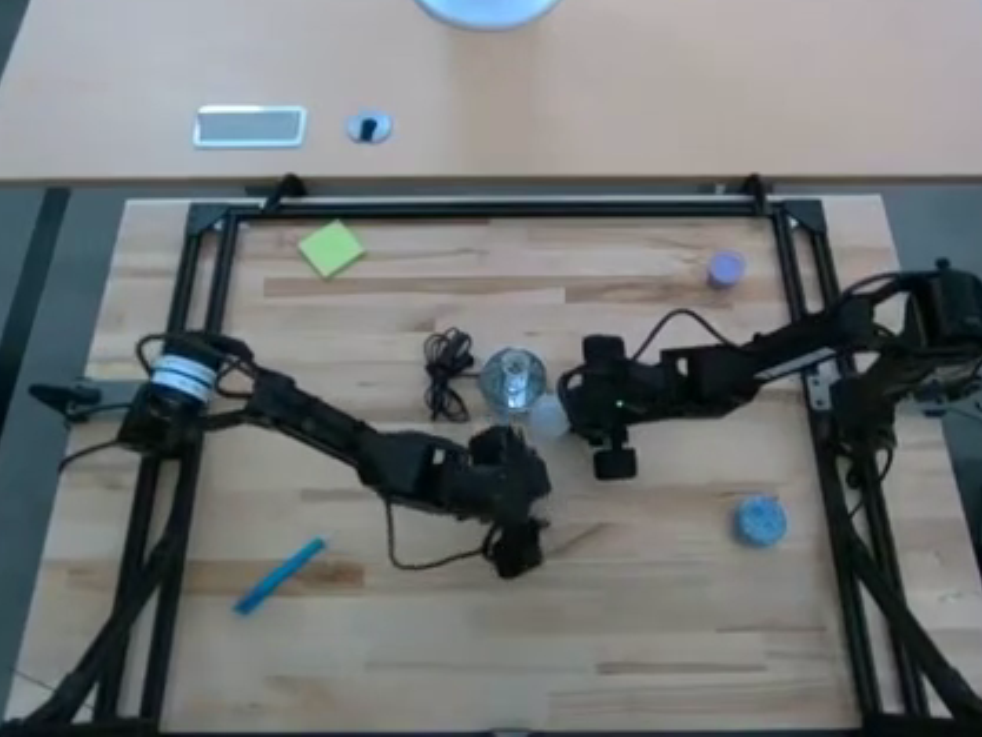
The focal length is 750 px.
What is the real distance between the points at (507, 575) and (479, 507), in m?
0.14
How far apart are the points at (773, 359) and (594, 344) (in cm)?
26.4
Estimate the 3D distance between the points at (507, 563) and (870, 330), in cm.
47.6
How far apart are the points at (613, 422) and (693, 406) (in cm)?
12.9
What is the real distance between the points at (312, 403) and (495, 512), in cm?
22.3
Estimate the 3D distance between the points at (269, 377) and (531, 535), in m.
0.38
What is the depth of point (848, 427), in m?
0.90
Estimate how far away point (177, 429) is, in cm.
90.8
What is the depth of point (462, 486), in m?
0.81
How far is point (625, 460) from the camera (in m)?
0.96
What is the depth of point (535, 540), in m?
0.90
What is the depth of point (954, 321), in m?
0.67
